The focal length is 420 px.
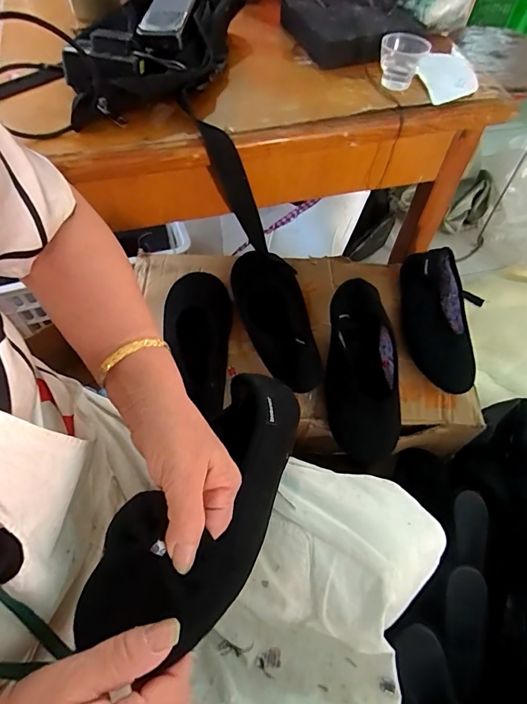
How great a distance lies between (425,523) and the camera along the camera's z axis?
396mm

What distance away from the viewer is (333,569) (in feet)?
1.177

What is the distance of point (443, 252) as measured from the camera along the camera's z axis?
2.194 feet

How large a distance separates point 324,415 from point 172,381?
1.146 ft

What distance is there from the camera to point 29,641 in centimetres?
28.1

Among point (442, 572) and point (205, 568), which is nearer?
point (205, 568)

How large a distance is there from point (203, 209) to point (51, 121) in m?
0.221

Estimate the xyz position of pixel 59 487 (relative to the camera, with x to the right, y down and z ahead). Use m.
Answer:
(-0.132, 0.088, 0.270)

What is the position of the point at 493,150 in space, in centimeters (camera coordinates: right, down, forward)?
(67.9, -59.3, 122.9)

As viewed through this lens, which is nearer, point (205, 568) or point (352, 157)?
point (205, 568)

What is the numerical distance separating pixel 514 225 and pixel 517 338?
1.082 feet

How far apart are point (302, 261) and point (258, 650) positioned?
1.892 ft

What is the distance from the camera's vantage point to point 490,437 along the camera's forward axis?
743 mm

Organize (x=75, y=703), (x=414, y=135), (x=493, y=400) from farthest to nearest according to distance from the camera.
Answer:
(x=493, y=400)
(x=414, y=135)
(x=75, y=703)

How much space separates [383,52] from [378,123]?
0.083m

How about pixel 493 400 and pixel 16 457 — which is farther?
pixel 493 400

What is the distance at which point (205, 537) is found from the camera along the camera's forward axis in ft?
0.901

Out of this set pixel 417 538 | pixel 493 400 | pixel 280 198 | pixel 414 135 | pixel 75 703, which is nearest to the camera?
pixel 75 703

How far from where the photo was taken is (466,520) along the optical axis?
1.856ft

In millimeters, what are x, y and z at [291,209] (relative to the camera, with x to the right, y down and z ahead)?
(70, -352, 1030)

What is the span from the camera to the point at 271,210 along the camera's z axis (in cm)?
101.7

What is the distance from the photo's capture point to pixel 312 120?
0.478 m

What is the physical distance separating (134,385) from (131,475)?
132 mm
